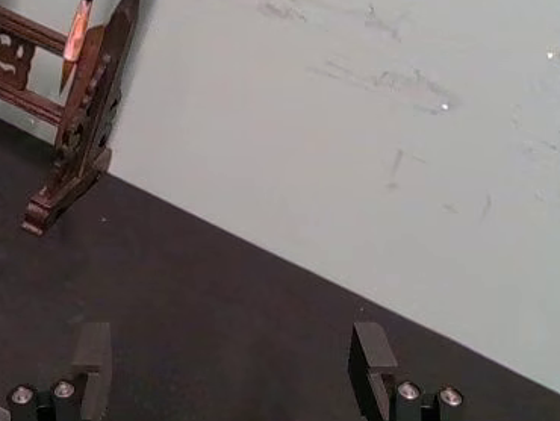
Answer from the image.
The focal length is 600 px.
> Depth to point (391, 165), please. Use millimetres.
Point (391, 165) sits about 399 mm away.
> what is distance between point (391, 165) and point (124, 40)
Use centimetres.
The distance is about 18.8 cm.
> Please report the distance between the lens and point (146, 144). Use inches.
16.7 in from the camera.
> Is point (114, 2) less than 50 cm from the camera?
Yes
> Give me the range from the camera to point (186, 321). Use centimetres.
Somewhere near 34.5 cm.
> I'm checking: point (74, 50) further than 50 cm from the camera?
No
